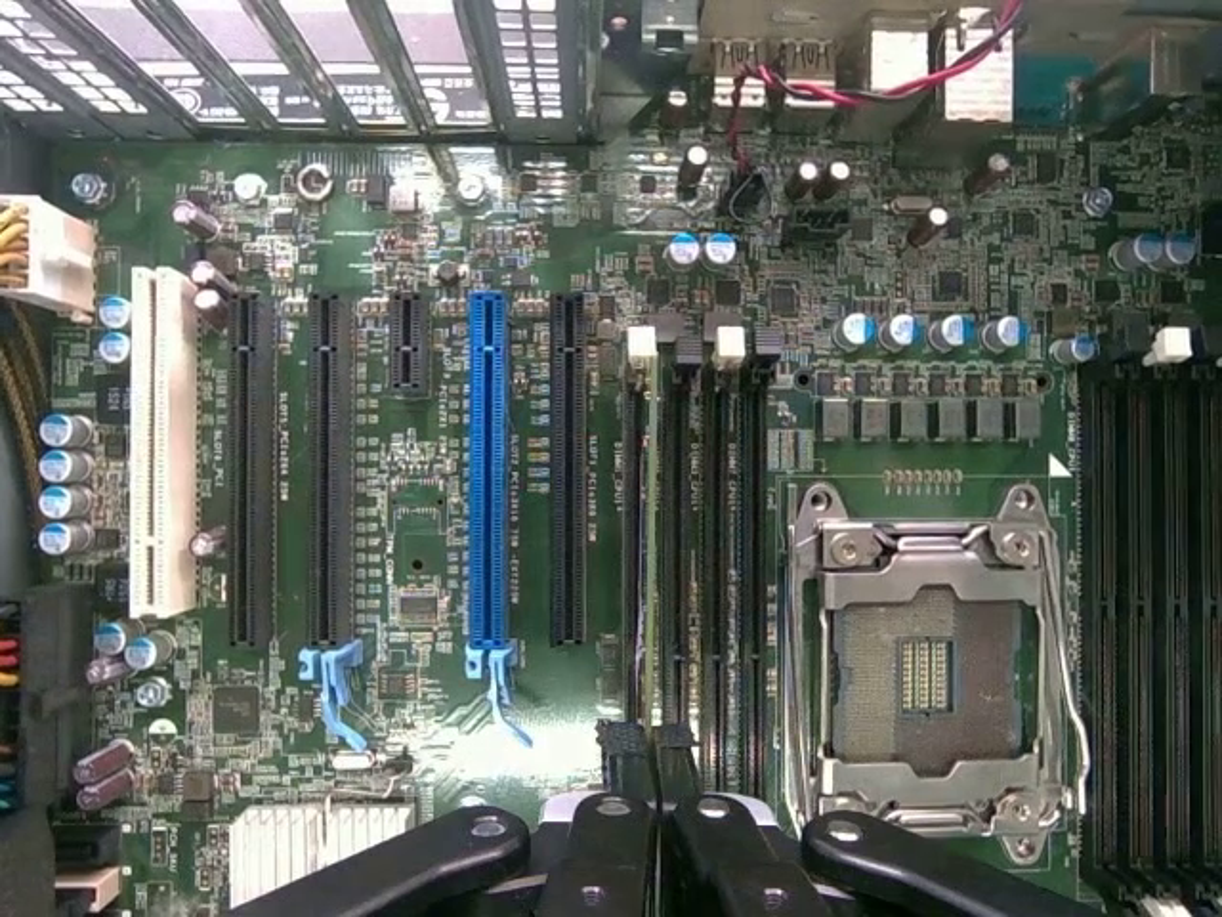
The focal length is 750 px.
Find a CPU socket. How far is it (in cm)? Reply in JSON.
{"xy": [930, 669], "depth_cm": 19.9}
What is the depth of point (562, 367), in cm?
19.6
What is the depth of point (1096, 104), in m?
0.200
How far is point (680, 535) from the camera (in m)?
0.198
